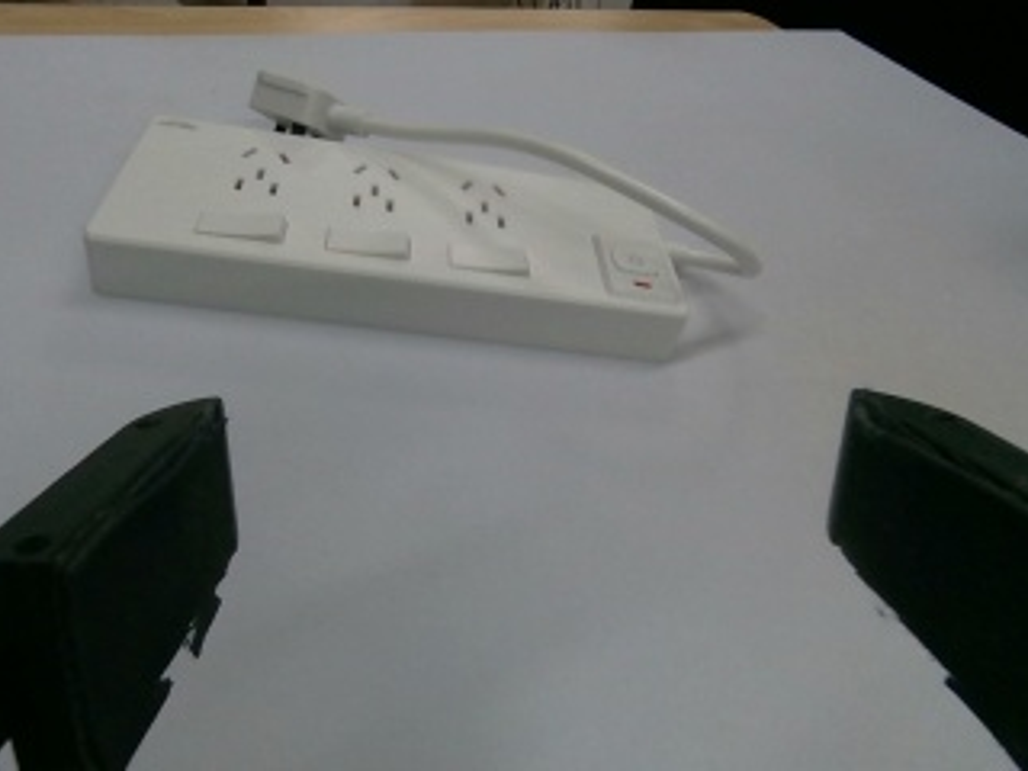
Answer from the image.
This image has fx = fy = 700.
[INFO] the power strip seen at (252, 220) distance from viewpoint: 10 inches
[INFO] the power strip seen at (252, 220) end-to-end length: 8 inches
